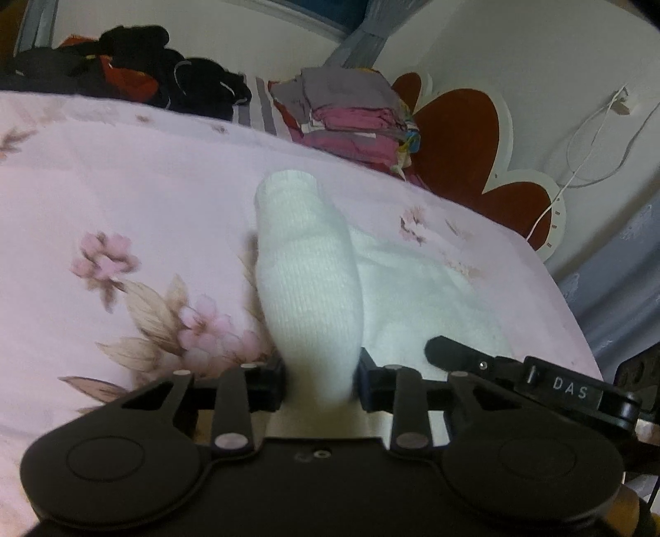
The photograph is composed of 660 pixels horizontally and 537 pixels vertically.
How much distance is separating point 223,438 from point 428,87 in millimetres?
1815

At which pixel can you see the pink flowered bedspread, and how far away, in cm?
[123, 186], 22.1 cm

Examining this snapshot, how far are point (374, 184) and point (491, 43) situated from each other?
151.1cm

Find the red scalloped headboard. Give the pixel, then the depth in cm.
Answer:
(461, 132), 119.9 cm

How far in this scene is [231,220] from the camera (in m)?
0.27

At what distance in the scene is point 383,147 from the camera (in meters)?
1.22

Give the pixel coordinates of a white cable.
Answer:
[594, 144]

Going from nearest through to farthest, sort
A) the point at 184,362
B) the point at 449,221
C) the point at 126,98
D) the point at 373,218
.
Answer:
the point at 184,362, the point at 373,218, the point at 449,221, the point at 126,98

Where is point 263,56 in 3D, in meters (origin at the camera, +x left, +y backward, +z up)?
(0.332, -1.357, 1.246)

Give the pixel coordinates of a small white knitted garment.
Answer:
(309,272)

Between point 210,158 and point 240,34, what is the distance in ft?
5.02

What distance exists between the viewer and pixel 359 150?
117.6cm

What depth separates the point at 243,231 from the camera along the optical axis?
26.6 cm

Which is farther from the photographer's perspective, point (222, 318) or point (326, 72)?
point (326, 72)

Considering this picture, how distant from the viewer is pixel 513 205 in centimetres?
98.8

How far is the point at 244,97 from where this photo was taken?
104.6 cm

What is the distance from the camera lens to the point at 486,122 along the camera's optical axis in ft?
3.56

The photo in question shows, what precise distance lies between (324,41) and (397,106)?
2.212 ft

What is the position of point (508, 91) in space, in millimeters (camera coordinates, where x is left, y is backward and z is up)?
(-864, -1038, 880)

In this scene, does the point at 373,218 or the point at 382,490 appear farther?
the point at 373,218

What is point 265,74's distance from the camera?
56.94 inches
